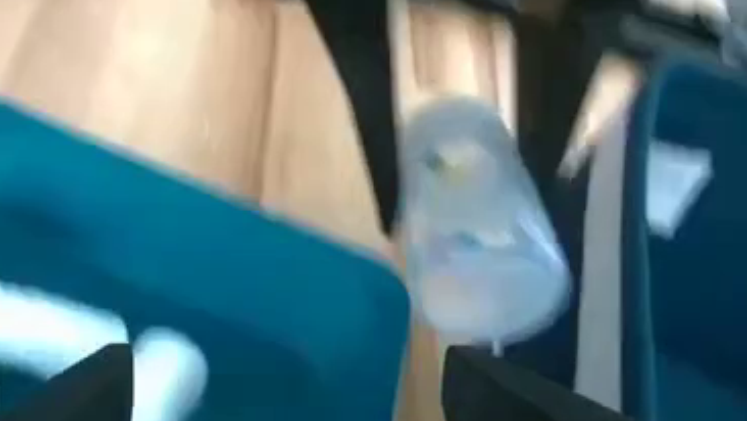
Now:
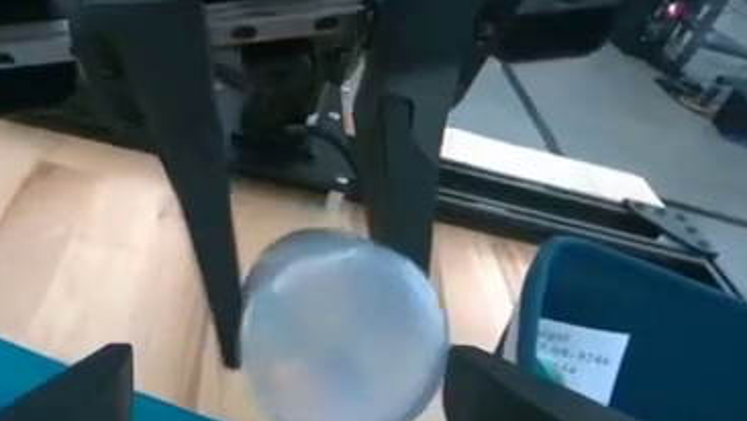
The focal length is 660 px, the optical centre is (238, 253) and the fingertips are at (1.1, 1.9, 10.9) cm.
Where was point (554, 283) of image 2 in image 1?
[662, 109]
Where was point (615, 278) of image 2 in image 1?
[715, 105]
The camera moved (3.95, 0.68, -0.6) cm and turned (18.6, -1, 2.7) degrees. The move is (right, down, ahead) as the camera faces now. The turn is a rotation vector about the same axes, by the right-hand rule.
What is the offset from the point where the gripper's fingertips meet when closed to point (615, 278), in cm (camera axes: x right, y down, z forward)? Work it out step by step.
Match in image 1: (715, 105)
Lens distortion: small
Without the rotation = (715, 105) rotated by (-18.6, 1, -2.7) degrees = (718, 299)
Shift in x = 718 − 615 = 103 px
Pixels from centre = 718 − 238 = 480 px
Depth = (focal length × move right − pixels from centre × move ahead) / shift = (660 × 3.95 − 480 × (-0.6)) / 103 = (2607 − (-288)) / 103 = 2895 / 103 = 28.1 cm
Right of the camera ≈ 16.2 cm
Down from the camera ≈ 1.1 cm
From the fingertips = (right, down, depth) − fingertips = (16.2, 1.1, 28.1) − (1.1, 1.9, 10.9) = (15.1, -0.8, 17.2) cm
If I closed now, would that point be between the fingertips? no
